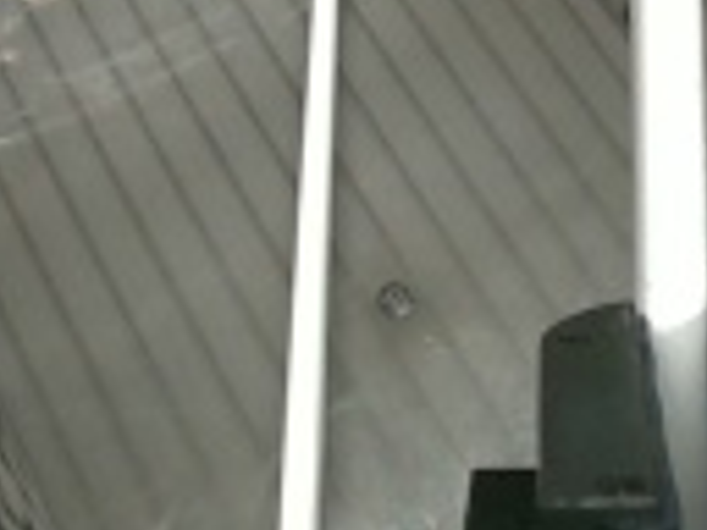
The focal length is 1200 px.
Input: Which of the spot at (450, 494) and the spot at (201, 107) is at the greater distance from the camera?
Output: The spot at (201, 107) is deeper.
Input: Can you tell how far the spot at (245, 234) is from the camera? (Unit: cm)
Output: The depth is 24.6 cm.
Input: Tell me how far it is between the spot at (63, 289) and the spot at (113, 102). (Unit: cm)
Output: I get 4.3 cm.
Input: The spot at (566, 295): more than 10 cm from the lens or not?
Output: Yes.
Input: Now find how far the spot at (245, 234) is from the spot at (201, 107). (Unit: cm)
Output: Just about 3.2 cm.
